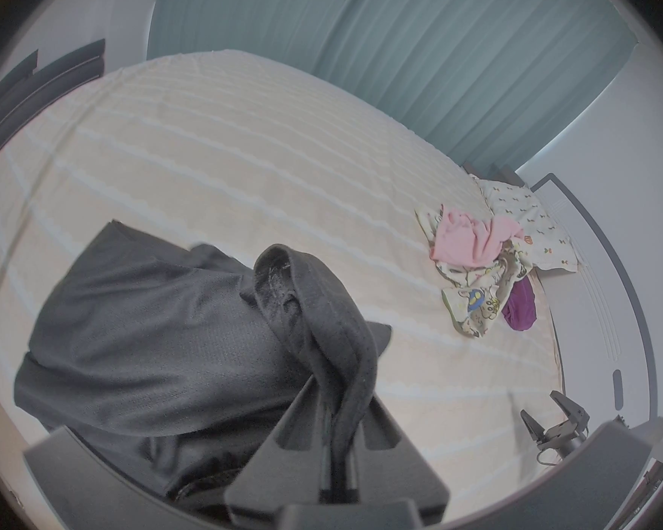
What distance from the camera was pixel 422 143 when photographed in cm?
84.5

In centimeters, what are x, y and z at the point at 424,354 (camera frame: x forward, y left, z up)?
(22.0, -11.8, -11.4)

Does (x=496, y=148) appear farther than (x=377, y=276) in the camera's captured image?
Yes

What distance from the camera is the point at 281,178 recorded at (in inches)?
10.59

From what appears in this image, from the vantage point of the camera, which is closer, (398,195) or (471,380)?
(471,380)

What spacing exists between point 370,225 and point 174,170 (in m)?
0.288

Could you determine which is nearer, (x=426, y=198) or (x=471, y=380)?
(x=471, y=380)

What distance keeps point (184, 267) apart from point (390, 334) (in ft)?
0.660

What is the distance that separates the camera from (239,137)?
0.282 m

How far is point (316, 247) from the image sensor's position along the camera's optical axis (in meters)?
0.233

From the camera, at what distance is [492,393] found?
237 millimetres

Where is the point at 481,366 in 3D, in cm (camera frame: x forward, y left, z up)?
(25.6, -25.7, -17.1)

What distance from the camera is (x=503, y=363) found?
28.7 cm

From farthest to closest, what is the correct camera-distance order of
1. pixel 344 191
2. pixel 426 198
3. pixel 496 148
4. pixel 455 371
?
pixel 496 148 > pixel 426 198 > pixel 344 191 > pixel 455 371

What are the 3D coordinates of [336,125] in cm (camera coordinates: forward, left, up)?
(46.7, -1.2, 37.8)

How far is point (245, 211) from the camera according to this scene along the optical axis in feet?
0.709

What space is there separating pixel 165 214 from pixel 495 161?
1.954 m

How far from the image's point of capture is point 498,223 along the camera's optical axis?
0.303 meters

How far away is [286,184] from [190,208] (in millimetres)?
131

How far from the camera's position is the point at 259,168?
261mm

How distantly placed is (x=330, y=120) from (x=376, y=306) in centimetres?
51.4

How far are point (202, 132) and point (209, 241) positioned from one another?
0.748 feet

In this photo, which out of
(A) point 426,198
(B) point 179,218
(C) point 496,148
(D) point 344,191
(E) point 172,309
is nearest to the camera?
(E) point 172,309
